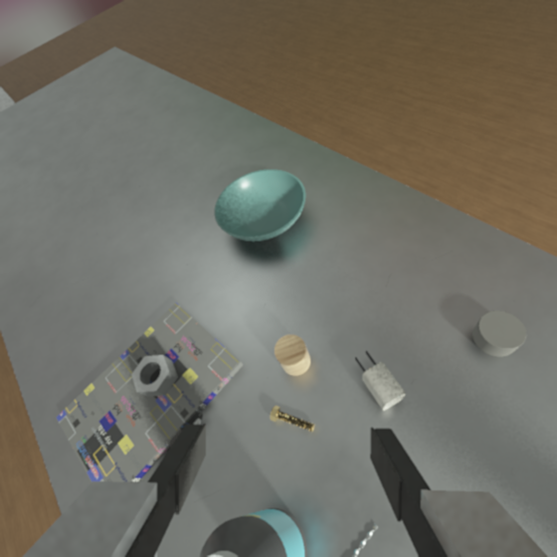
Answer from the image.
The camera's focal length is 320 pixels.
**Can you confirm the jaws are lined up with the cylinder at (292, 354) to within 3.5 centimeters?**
Yep

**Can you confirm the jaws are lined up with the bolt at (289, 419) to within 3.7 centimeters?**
Nope

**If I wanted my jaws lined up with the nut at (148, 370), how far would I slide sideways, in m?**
Just about 0.156 meters left.

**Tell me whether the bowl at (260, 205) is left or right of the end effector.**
It's left for the bowl at (260, 205).

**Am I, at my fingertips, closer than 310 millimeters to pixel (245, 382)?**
Yep

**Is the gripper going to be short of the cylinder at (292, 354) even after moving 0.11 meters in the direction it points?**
Yep

